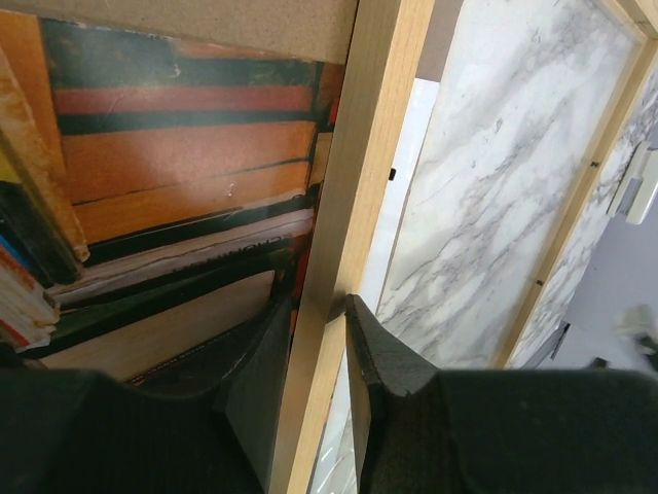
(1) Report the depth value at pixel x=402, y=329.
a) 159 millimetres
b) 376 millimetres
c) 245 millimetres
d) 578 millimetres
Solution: c
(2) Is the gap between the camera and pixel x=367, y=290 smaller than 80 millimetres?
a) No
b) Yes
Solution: a
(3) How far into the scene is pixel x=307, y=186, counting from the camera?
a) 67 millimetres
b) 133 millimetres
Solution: b
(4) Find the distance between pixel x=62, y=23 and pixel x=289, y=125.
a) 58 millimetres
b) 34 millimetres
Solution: a
